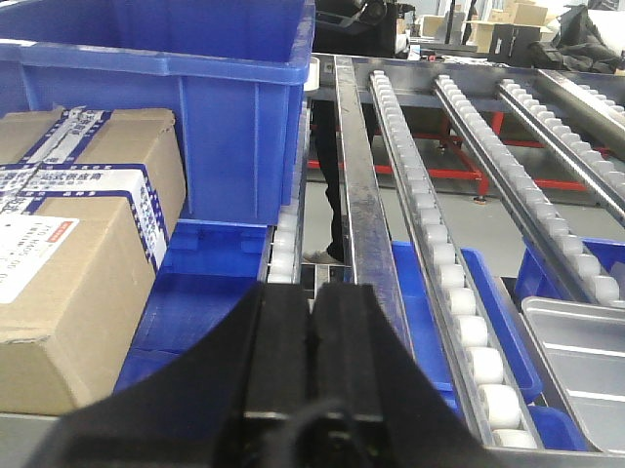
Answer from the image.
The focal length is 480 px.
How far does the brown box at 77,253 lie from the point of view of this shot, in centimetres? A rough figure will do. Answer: 27 cm
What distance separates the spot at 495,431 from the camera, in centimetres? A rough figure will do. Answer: 32 cm
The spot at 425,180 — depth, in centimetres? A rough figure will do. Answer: 63 cm
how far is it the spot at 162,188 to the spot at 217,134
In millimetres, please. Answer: 72 mm
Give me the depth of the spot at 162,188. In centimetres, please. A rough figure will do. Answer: 40 cm
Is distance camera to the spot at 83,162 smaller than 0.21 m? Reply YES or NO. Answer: NO
